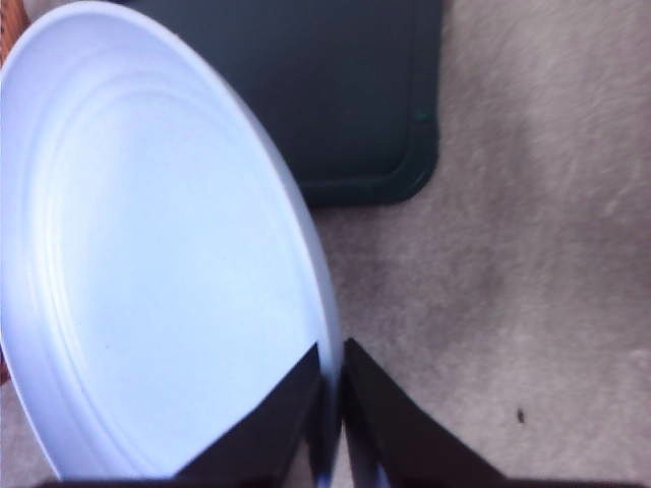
Q1. What is the depth value of the spot at (225, 314)? Give it in m. Roughly is fine.
A1. 0.15

Q2. How far is the spot at (308, 159) from where the picture was taken? Give it in m. Roughly is fine.
A2. 0.24

Q3. Out of the spot at (276, 408) and the plate at (154, 255), which is closer in?
A3. spot at (276, 408)

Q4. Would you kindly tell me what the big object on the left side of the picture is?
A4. It is a pale, bluish-white plate.

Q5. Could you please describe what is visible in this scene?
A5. A pale, bluish-white plate is tilted close to the camera, with dark gripper fingers at its lower edge. Behind it, a dark green, flat object with a rounded corner rests on a mottled grey-brown surface. A bit of something reddish-brown shows at the left edge.

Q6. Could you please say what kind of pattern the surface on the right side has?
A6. A mottled, blotchy pattern

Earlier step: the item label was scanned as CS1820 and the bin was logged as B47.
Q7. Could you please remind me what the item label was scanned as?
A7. CS1820

Q8. From where the camera sits, does the spot at (272, 472) lie nearer than the spot at (335, 359)?
A8. yes

